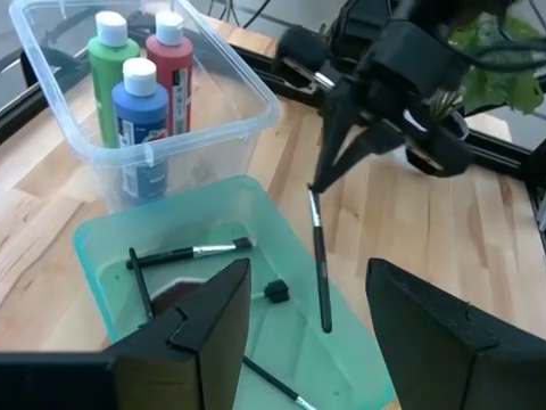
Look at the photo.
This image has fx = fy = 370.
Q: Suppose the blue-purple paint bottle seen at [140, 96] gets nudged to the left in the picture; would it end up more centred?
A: no
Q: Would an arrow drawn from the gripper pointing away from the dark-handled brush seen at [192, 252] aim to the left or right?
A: right
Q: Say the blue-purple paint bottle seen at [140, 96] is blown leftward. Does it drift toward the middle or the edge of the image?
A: the edge
